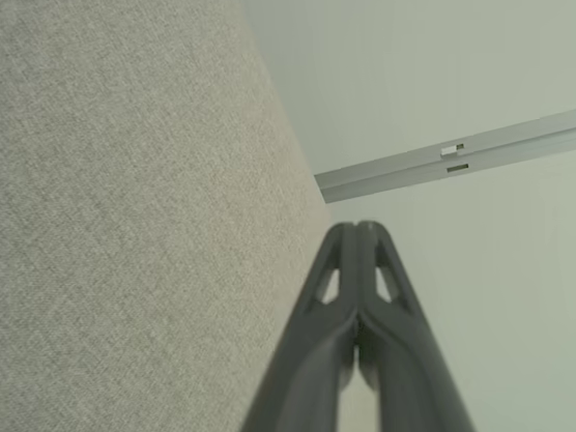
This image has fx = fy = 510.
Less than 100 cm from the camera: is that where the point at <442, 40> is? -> Yes.
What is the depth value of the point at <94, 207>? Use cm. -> ~22.5 cm.
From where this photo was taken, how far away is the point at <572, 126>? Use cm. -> ~71.2 cm.
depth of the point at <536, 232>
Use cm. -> ~82.4 cm.
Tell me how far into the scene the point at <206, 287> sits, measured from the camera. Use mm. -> ~283 mm.
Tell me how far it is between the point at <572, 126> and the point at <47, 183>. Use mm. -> ~735 mm.
